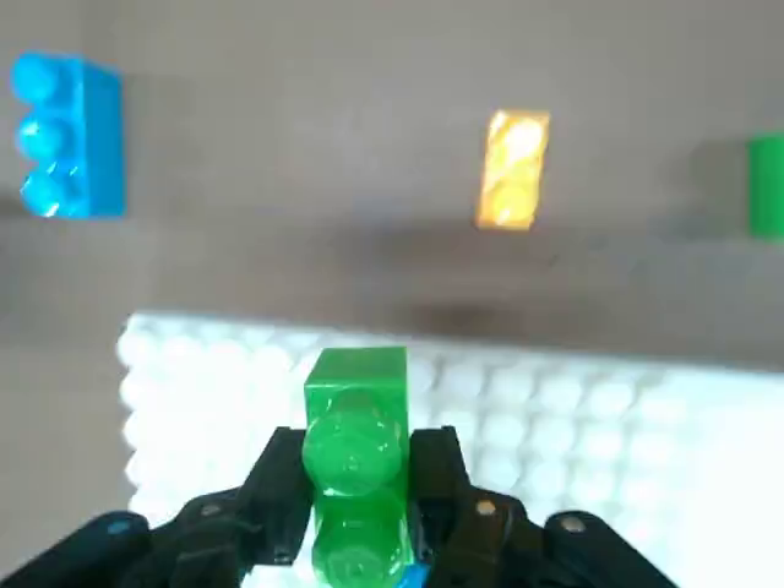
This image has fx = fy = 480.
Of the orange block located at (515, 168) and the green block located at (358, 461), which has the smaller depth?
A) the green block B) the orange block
A
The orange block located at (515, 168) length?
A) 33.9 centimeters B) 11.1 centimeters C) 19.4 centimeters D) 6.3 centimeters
D
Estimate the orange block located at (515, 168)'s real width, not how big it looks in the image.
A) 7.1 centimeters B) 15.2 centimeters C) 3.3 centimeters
C
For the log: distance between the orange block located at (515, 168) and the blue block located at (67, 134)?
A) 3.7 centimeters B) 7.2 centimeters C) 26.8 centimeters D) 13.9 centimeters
C
